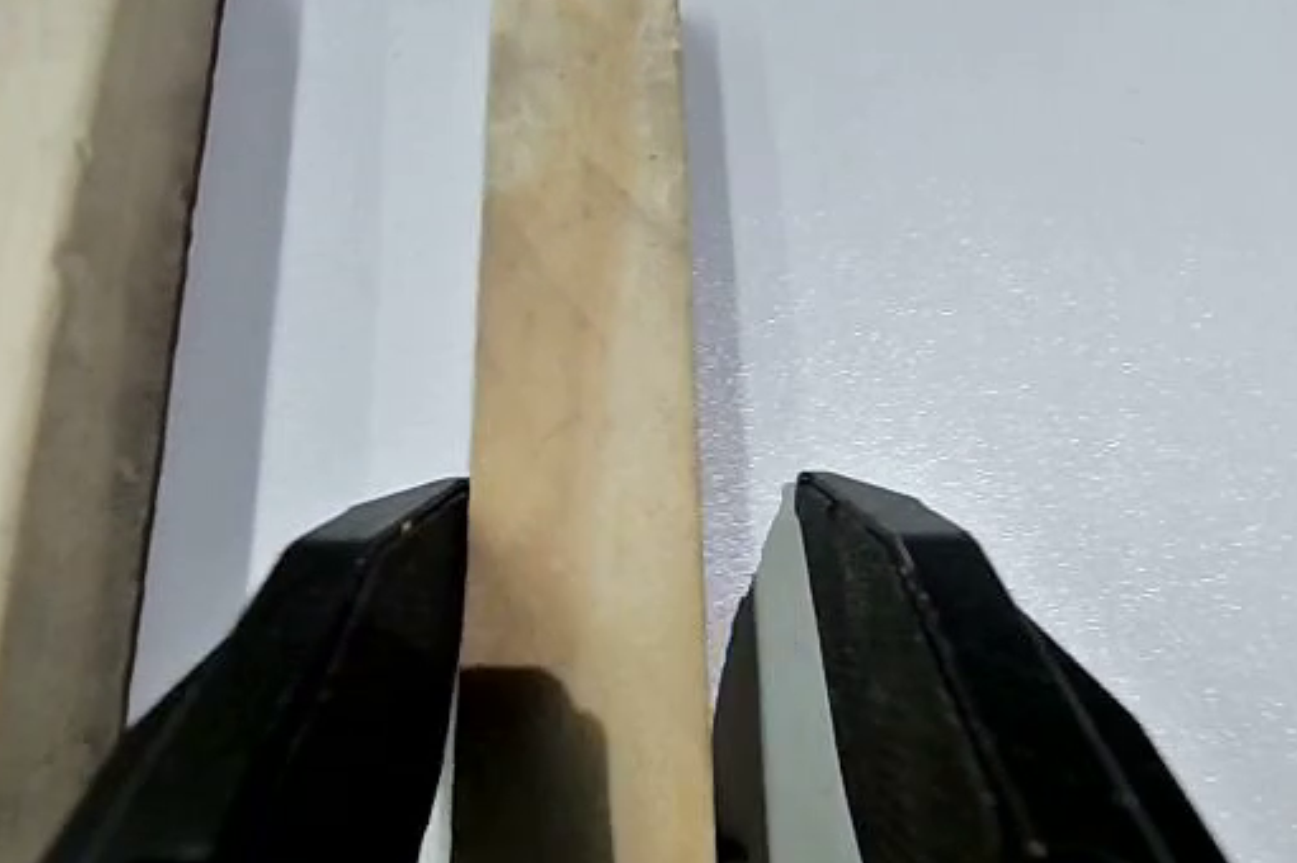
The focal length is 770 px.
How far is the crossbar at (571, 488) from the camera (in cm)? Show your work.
Actual span ≈ 2.8 cm
Endpoints: (470, 488), (699, 488)
Span in pixels = 699 - 470 = 229 px
Depth = focal length * actual span / span in pixels = 770 * 2.8 / 229 = 9.4 cm
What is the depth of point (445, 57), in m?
0.136
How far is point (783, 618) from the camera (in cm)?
10.2
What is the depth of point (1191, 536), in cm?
10.3
